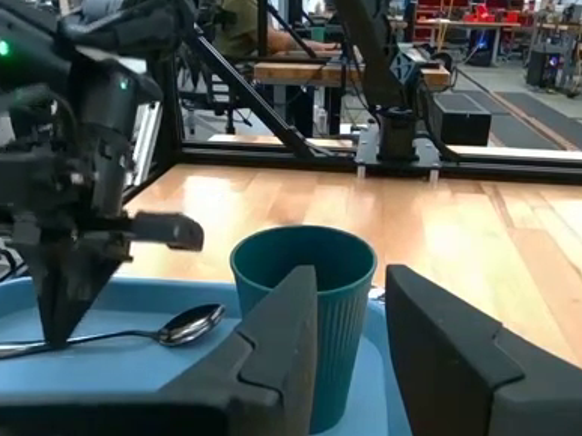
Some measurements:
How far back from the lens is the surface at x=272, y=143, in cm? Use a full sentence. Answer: In camera coordinates, the surface at x=272, y=143 has a depth of 79.9 cm.
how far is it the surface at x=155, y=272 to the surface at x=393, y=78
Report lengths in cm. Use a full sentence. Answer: The real-world distance between the surface at x=155, y=272 and the surface at x=393, y=78 is approximately 38.9 cm.
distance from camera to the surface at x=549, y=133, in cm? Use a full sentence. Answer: The z-distance from the camera to the surface at x=549, y=133 is 327.7 cm.
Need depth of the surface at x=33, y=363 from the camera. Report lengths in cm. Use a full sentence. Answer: The surface at x=33, y=363 appears at a camera distance of 35.3 cm.
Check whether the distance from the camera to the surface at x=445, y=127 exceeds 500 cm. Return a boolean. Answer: False
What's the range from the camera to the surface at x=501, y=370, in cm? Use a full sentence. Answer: Measured from the camera, the surface at x=501, y=370 is 6.1 cm away.
